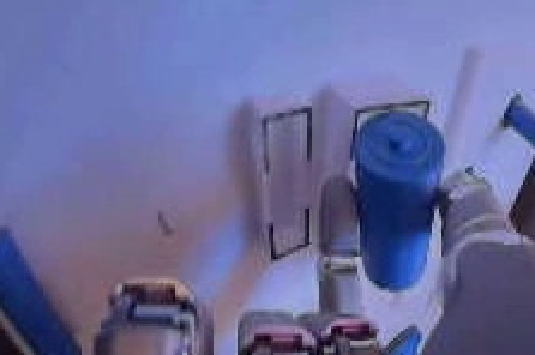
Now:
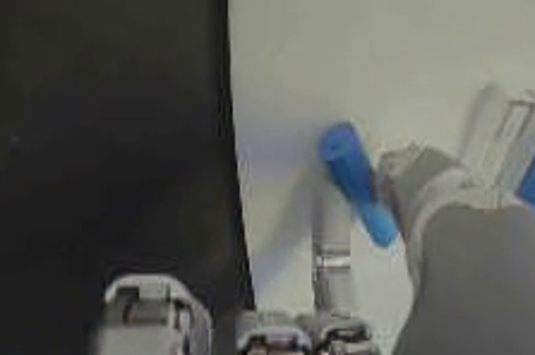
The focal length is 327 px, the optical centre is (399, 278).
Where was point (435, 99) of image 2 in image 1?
[165, 155]
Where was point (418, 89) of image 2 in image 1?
[135, 154]
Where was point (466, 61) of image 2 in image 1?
[188, 93]
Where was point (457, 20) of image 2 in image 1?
[149, 52]
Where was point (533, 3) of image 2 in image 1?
out of view
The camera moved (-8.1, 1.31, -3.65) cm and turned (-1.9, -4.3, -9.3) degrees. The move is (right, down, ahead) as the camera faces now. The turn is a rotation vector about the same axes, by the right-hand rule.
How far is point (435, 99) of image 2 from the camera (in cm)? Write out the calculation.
Match in image 1: (165, 155)
Lens distortion: too large to triangulate
Depth ≈ 13.2 cm
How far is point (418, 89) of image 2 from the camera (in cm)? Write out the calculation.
Match in image 1: (135, 154)
Lens distortion: too large to triangulate
Depth ≈ 12.4 cm
